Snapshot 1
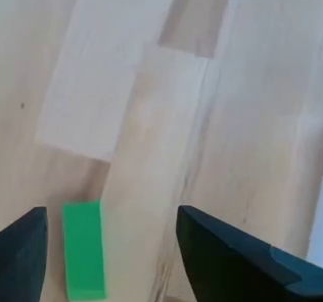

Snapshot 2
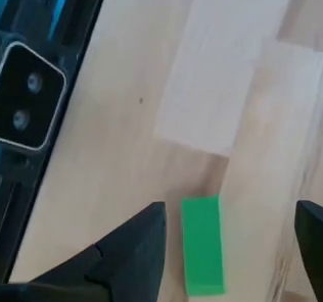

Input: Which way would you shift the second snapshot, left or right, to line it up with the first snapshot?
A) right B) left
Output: B
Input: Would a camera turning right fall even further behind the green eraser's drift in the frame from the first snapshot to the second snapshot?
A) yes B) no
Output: B
